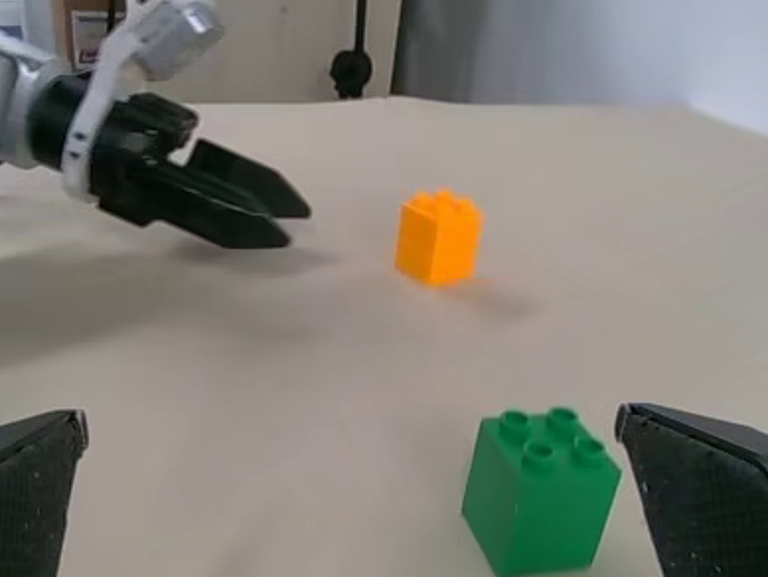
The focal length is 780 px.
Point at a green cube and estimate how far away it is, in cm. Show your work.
Position in the image: (543, 489)
Endpoints: (538, 414), (545, 574)
Span in pixels = √((545 − 538)² + (574 − 414)²) = 160 px
Real span ≈ 4.7 cm
Distance = focal length × real span ÷ span in pixels = 780 × 4.7 ÷ 160 = 22.9 cm
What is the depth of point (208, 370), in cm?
31.9
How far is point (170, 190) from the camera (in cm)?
38.2
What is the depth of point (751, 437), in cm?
8.1
